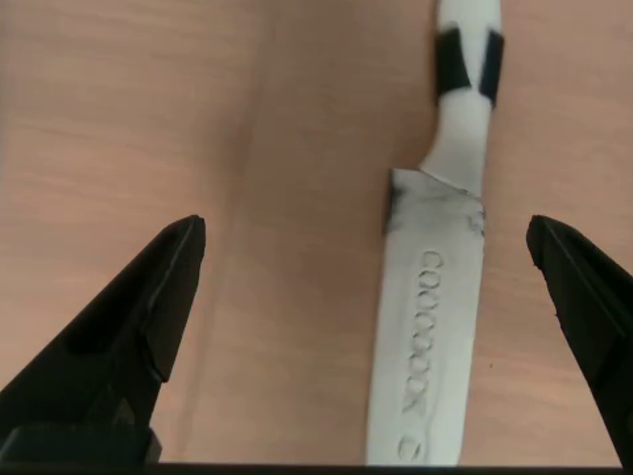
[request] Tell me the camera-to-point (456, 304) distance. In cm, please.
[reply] About 21cm
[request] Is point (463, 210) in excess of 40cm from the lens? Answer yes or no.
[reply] No
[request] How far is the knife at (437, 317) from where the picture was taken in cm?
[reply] About 21cm
